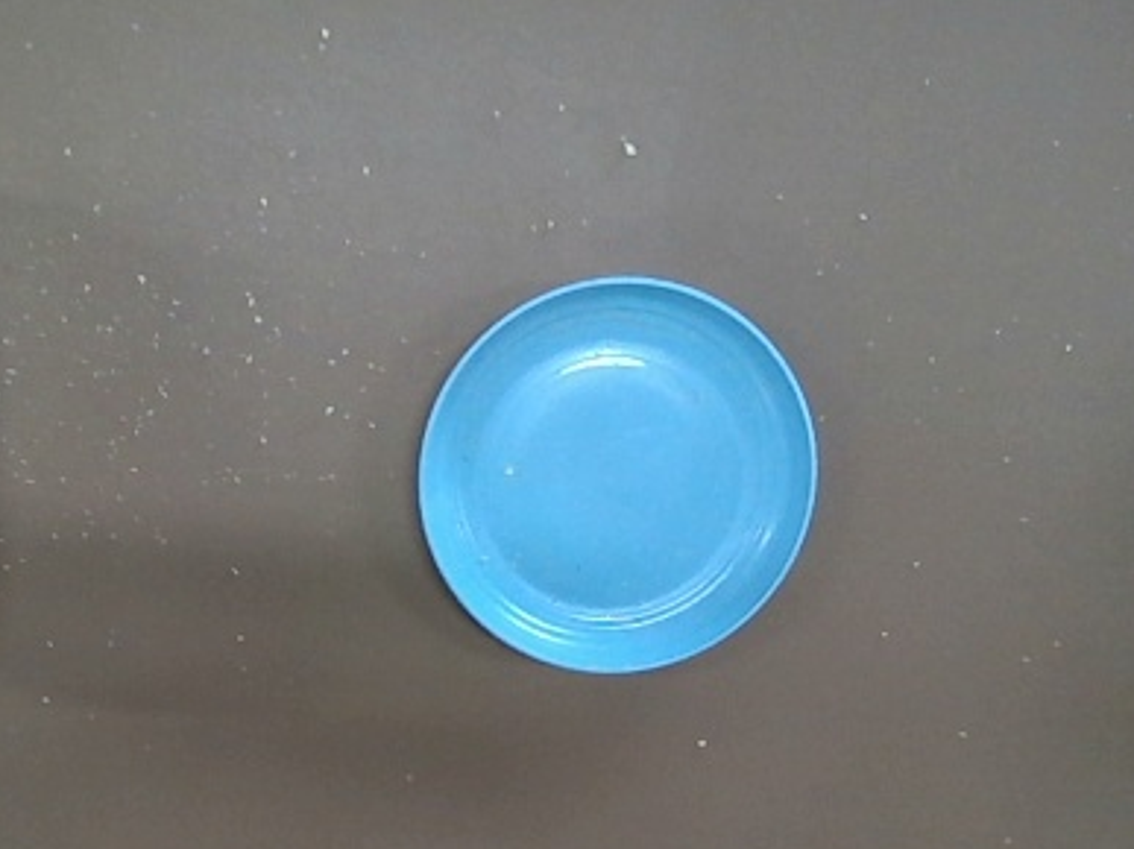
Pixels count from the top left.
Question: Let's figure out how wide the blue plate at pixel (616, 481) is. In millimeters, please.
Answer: It's about 198 mm across.

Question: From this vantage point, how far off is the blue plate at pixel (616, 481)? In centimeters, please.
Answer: 58.0 cm or so.

